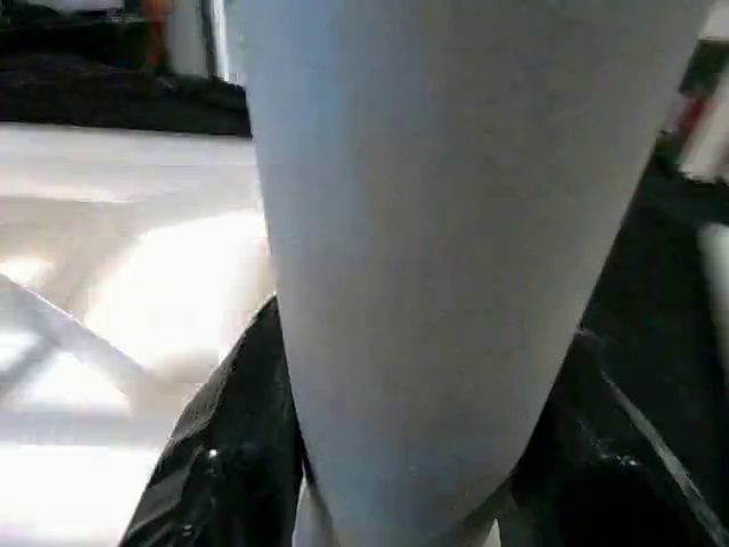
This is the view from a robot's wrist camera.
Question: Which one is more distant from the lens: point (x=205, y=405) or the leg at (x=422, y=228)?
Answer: point (x=205, y=405)

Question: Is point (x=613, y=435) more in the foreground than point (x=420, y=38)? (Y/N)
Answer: N

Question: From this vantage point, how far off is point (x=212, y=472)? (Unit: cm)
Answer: 5.9

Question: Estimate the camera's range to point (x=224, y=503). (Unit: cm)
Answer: 5.8

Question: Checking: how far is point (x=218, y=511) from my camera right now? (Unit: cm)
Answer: 5.7

